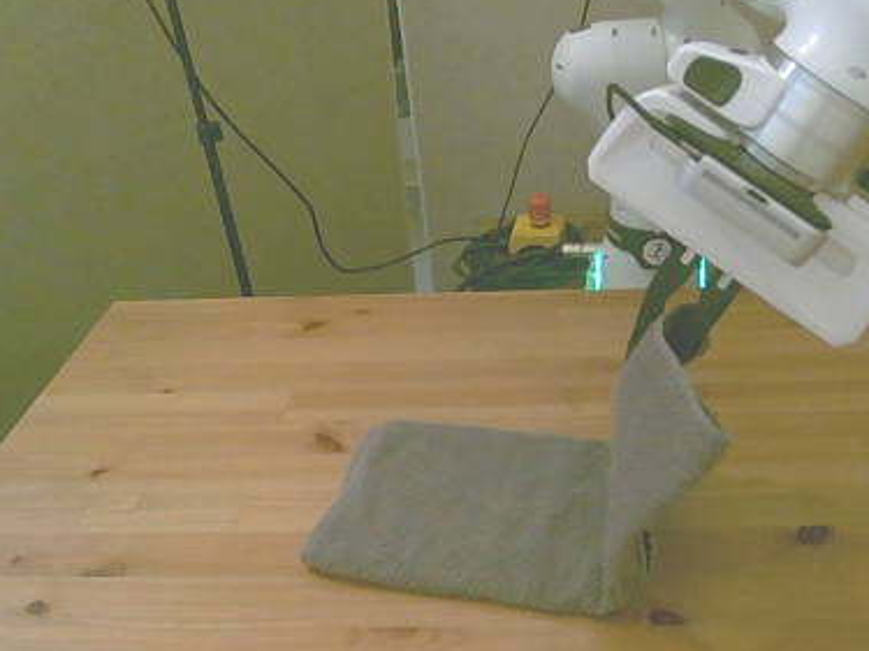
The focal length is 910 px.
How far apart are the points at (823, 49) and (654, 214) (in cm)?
13.7
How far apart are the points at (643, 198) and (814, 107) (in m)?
0.118
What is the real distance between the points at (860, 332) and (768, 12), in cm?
20.2
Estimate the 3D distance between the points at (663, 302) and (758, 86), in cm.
15.0
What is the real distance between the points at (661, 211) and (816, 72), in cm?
12.3
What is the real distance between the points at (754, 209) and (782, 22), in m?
0.120
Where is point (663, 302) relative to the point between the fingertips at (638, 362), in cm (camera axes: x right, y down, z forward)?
1.2, -3.9, -3.4
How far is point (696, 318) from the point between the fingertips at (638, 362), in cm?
5.8
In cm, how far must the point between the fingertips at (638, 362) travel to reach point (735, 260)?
10.6
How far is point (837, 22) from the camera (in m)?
0.481
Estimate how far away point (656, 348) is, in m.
0.609
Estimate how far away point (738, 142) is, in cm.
53.6
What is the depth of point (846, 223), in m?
0.530
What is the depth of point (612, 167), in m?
0.569
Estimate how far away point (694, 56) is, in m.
0.520
